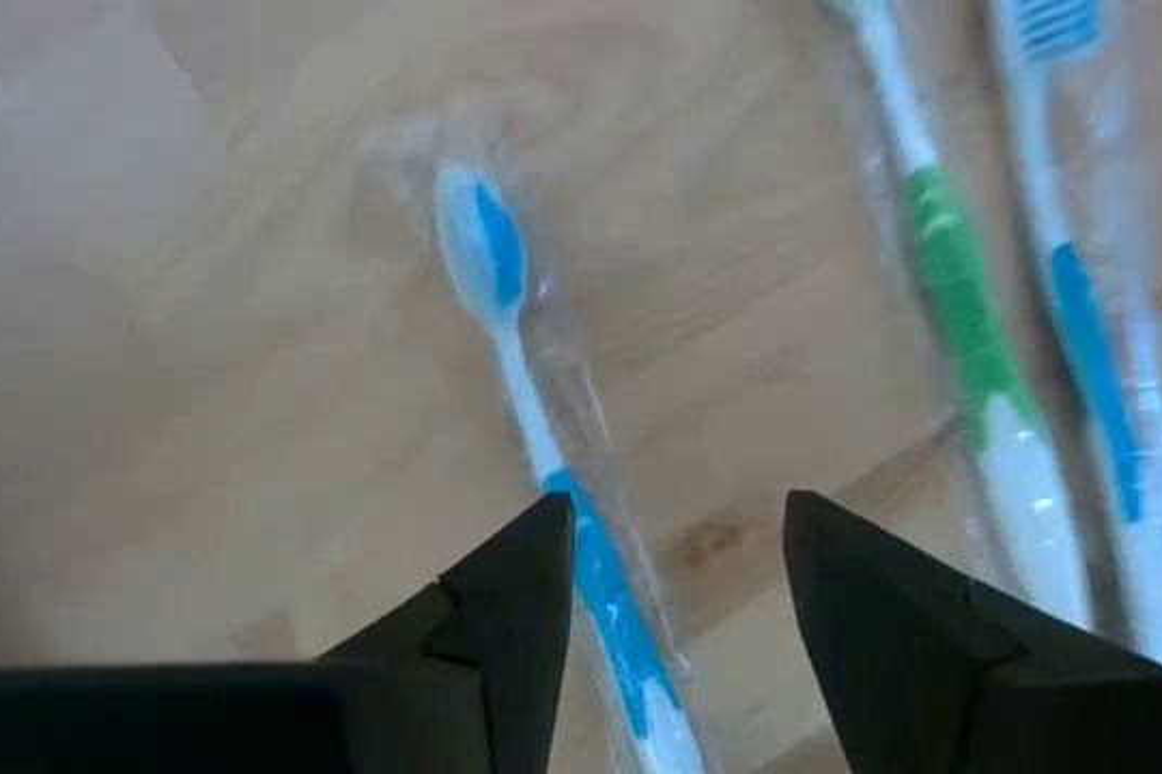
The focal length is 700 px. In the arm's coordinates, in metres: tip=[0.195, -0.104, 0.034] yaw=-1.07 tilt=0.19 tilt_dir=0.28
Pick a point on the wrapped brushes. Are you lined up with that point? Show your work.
Wrapped brushes: at (541, 431)
Spot straight below the gripper: (648, 447)
Error right in the image ~ -0.024 m
Error up in the image ~ 0.005 m
Image right, in the arm's axes = (cos(yaw), sin(yaw)) = (cos(-1.07), sin(-1.07)) = (0.480, -0.877)
Image up, in the arm's axes = (-sin(yaw), cos(yaw)) = (0.877, 0.480)
Move = error right * image right + error up * image up = -0.024 * (0.480, -0.877) + 0.005 * (0.877, 0.480) = (-0.007, 0.023) m
Target = tip + move = (0.195, -0.104) + (-0.007, 0.023) = (0.188, -0.081) m
Length of the move = sqrt((-0.007)**2 + 0.023**2) = 0.024 m
Lined up (within 0.02 m)? 0.024 >= 0.02, so no
